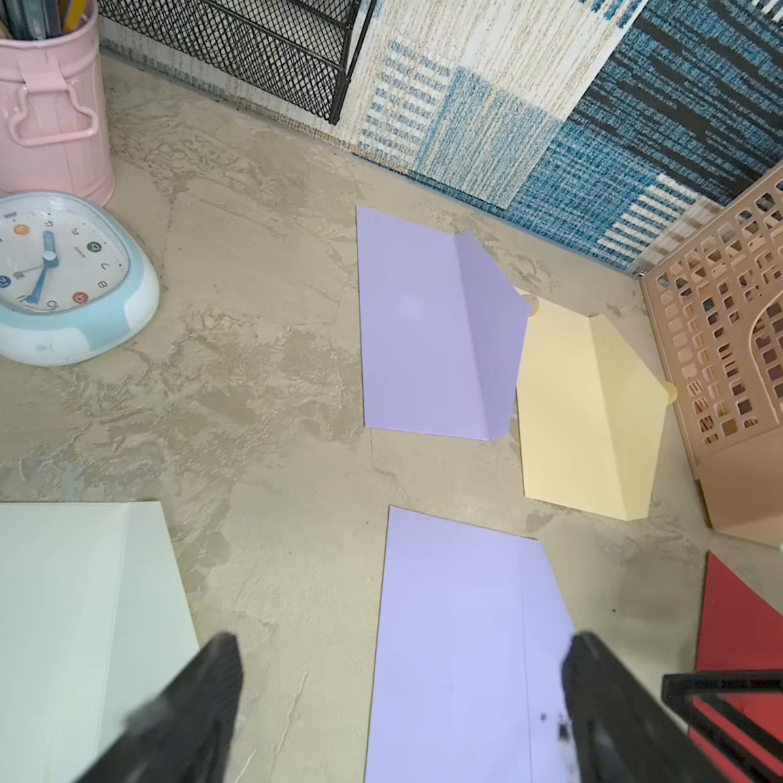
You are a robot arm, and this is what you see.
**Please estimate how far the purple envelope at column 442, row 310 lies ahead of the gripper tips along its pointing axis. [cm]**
35.4 cm.

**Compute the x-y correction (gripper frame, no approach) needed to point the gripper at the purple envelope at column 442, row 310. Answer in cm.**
Right: 3.0 cm / down: 3.8 cm.

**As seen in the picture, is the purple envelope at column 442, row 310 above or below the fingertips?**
Above.

